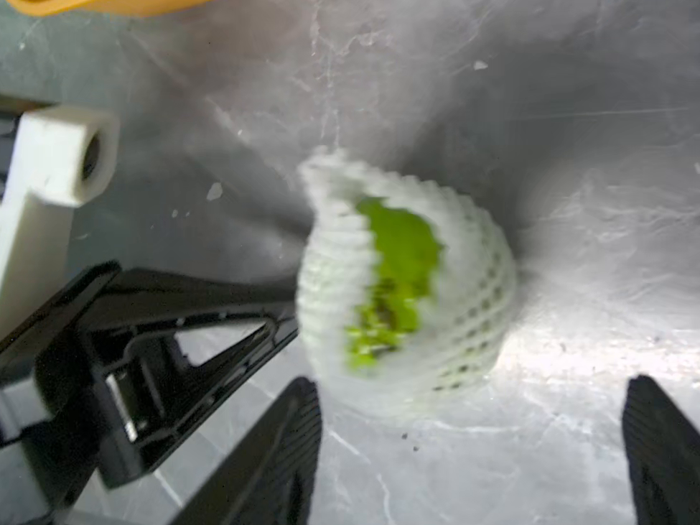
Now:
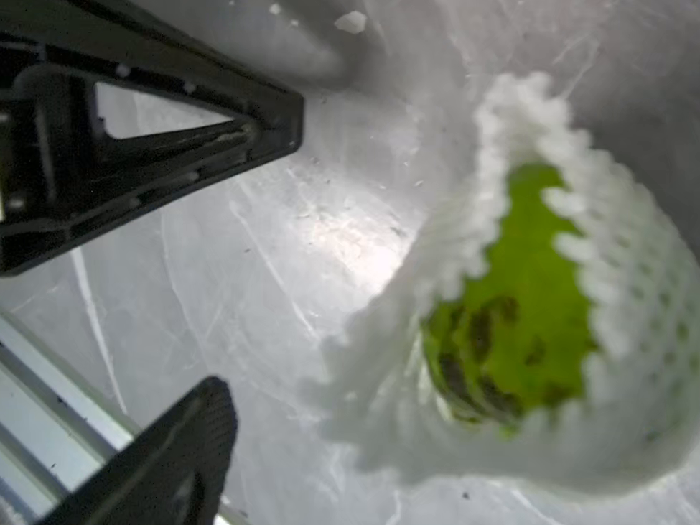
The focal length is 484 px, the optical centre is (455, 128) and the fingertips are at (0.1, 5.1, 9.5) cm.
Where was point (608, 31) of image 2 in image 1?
[338, 99]
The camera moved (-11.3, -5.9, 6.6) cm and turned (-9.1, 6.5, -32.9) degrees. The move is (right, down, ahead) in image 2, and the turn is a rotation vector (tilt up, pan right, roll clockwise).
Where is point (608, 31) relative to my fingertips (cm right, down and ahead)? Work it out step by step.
Match in image 1: (338, 99)
Lens distortion: small
Without the rotation = (338, 99) rotated by (9.1, -6.5, 32.9) degrees = (336, -57)
Shift in x = 336 - 608 = -272 px
Pixels from centre = 336 - 455 = -119 px
Depth = (focal length * move right - pixels from centre * move ahead) / shift = (484 * (-11.3) - (-119) * 6.6) / (-272) = (-5469.2 - (-785.4)) / (-272) = -4683.8 / (-272) = 17.2 cm
Right of the camera ~ 5.4 cm
Down from the camera ~ -3.2 cm
Offset = (right, down, depth) - fingertips = (5.4, -3.2, 17.2) - (0.1, 5.1, 9.5) = (5.3, -8.3, 7.7) cm
Would the fingertips close on that exact spot? no
